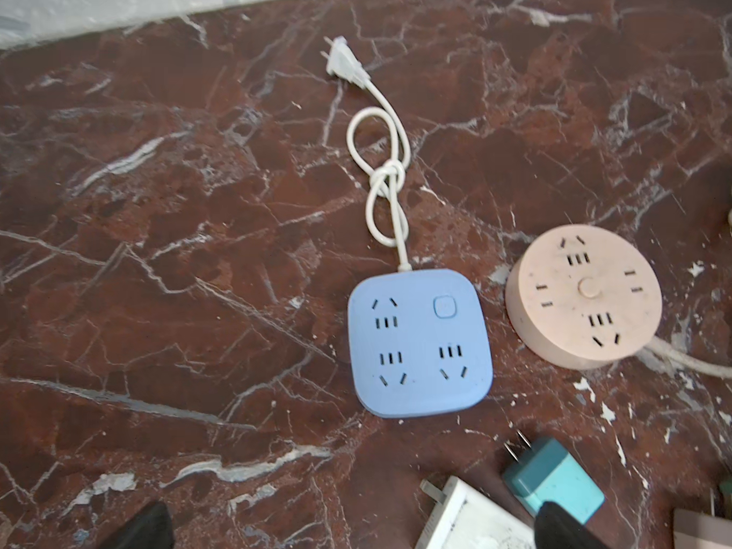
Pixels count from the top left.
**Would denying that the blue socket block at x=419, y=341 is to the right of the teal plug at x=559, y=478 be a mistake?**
No.

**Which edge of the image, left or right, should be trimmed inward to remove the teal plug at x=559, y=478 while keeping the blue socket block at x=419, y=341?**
Right.

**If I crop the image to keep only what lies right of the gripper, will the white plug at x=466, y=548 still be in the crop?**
Yes.

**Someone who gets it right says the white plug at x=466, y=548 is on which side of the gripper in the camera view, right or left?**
Right.

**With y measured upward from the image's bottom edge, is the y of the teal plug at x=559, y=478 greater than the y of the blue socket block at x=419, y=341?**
No.

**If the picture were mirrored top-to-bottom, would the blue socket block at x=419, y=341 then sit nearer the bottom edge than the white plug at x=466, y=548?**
Yes.

